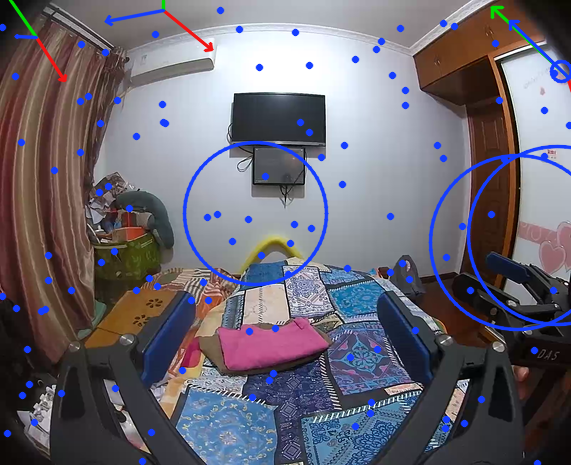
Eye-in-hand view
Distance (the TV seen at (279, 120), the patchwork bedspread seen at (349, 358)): 1.58 metres.
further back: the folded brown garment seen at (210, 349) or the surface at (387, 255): The surface at (387, 255).
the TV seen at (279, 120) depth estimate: 1.53 metres.
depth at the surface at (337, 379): 0.39 metres.
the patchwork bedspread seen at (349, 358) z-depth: 0.47 metres.
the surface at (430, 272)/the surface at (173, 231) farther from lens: The surface at (430, 272).
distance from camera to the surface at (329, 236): 1.81 metres.
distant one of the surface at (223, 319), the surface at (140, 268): The surface at (140, 268).
